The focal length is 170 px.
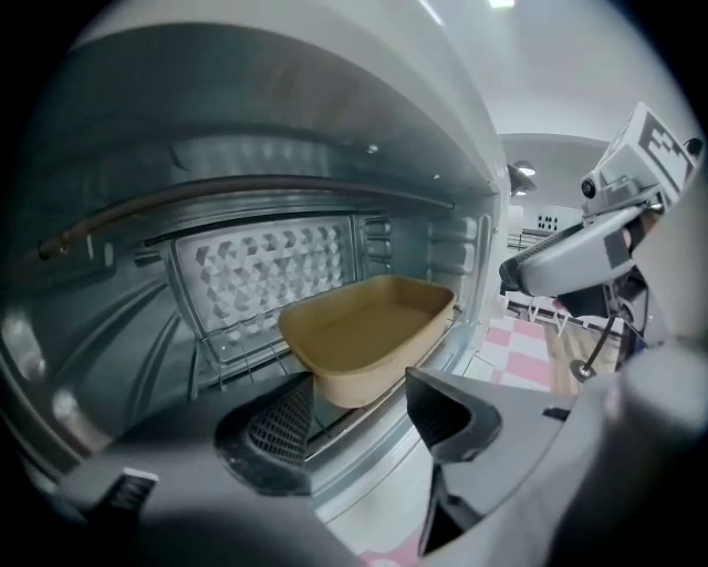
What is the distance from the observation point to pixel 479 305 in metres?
0.189

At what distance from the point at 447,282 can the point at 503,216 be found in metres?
0.112

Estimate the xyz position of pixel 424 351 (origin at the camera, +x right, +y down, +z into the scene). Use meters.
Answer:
(0.058, 0.056, 0.129)

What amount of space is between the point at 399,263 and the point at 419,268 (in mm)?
39

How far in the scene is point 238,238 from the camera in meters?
0.196

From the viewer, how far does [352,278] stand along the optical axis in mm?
348

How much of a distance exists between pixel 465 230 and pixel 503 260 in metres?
0.066

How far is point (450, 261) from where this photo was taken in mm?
207

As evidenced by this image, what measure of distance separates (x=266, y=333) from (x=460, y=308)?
0.990 feet

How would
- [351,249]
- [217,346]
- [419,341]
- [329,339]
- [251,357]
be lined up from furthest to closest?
[351,249], [251,357], [217,346], [329,339], [419,341]

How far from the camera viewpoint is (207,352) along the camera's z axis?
0.599 feet

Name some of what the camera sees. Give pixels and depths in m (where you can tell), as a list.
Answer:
- wire rack (239, 352)
- food container (371, 331): 0.182 m

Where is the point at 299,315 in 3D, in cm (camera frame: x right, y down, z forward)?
(-5.9, 3.2, 17.0)

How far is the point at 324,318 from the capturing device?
7.50 inches

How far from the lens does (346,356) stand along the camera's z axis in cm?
15.4

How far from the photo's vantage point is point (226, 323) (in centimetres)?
20.6

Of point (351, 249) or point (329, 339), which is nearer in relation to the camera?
point (329, 339)
